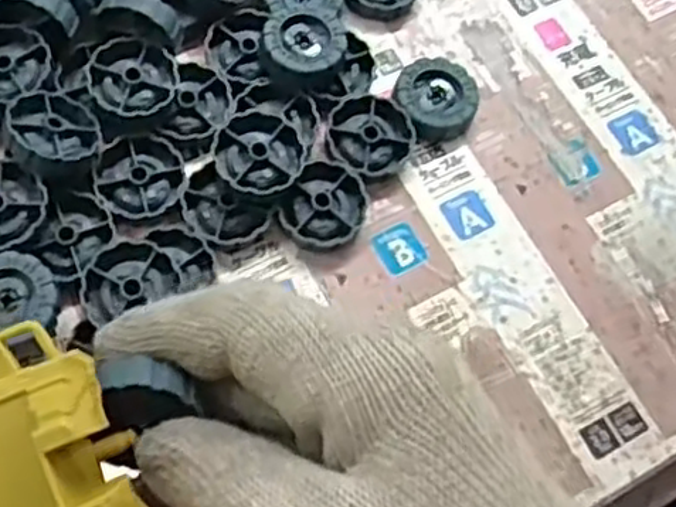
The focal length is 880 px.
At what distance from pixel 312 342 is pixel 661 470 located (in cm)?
20.9

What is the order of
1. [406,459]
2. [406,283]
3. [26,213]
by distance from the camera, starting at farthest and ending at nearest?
[406,283]
[26,213]
[406,459]

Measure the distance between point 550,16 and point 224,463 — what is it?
11.78 inches

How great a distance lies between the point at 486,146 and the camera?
412 millimetres

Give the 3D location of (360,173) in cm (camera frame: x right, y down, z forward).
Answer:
(0.9, -3.5, 38.4)

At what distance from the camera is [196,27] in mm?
397

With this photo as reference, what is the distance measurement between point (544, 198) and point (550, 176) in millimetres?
12

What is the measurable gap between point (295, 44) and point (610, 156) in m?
0.156

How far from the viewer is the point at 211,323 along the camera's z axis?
248 millimetres

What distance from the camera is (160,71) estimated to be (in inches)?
14.89

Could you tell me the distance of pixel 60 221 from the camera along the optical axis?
35.9 centimetres

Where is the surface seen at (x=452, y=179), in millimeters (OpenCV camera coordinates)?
(52, -34, 405)

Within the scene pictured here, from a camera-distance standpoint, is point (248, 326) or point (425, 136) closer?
point (248, 326)

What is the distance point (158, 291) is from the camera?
13.62 inches

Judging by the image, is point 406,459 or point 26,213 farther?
point 26,213

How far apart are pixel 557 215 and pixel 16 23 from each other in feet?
0.842

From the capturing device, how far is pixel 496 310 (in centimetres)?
38.6

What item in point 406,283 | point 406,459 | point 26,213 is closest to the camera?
point 406,459

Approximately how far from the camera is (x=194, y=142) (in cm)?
38.5

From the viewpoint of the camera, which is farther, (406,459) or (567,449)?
(567,449)

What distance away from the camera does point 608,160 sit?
1.372 ft

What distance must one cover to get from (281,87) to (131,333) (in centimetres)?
17.4

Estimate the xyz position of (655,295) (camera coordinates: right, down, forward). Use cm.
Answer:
(13.7, 1.7, 39.8)
